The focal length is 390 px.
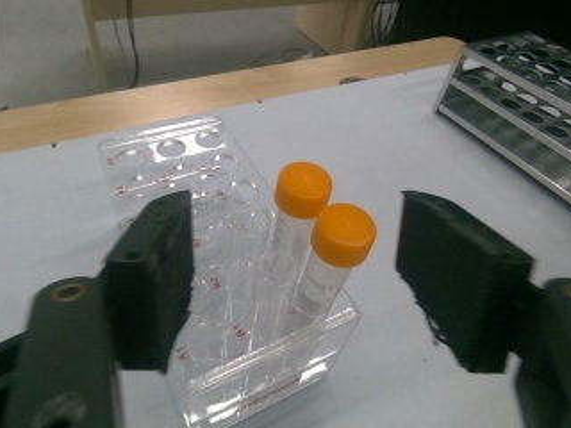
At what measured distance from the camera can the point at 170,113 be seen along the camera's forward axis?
1.324ft

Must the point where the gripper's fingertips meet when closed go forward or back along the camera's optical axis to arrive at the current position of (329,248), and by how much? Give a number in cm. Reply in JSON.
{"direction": "forward", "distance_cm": 1.9}

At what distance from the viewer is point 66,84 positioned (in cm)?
158.5

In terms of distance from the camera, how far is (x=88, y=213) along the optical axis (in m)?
0.273

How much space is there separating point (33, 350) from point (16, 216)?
0.261 metres

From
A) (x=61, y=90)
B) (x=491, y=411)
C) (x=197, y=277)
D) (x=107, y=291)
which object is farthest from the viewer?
(x=61, y=90)

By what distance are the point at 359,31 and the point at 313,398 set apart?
1831 mm

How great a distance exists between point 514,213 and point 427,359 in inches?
6.59

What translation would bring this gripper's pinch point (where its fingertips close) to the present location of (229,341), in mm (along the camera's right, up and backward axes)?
(-24, -49, -40)

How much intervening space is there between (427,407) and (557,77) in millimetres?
301

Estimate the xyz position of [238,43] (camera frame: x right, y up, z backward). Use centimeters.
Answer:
(-25.1, 89.6, -201.8)

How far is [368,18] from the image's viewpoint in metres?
1.736

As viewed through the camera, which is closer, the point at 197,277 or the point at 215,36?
the point at 197,277

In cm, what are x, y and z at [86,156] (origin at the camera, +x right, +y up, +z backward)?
(-16.8, 4.9, -31.5)

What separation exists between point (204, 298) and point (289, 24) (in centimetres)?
238.8

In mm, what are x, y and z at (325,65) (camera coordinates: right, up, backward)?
(52, 198, -519)

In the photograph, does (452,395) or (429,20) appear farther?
(429,20)

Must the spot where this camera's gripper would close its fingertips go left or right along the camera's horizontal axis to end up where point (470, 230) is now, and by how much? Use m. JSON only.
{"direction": "right", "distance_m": 0.036}

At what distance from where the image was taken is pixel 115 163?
212 millimetres

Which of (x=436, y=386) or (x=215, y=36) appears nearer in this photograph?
(x=436, y=386)

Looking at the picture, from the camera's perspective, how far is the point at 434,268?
90 mm

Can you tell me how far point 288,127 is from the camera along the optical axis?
1.229 ft

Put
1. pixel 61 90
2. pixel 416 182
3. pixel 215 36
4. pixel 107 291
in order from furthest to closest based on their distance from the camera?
1. pixel 215 36
2. pixel 61 90
3. pixel 416 182
4. pixel 107 291

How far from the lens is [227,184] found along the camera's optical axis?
8.36 inches

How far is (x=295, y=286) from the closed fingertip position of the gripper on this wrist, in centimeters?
6.5

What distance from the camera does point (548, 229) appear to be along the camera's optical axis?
12.73 inches

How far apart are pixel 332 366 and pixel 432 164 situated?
0.220 m
